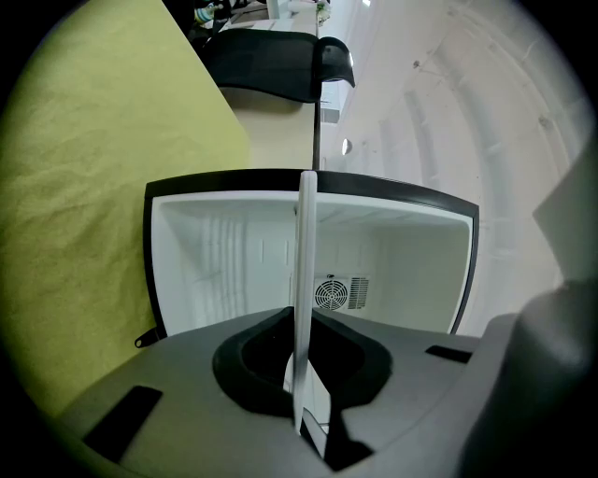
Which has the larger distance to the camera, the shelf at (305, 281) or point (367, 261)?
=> Comparing the shelf at (305, 281) with point (367, 261), the object at greater depth is point (367, 261).
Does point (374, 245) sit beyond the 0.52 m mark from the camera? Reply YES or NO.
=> NO
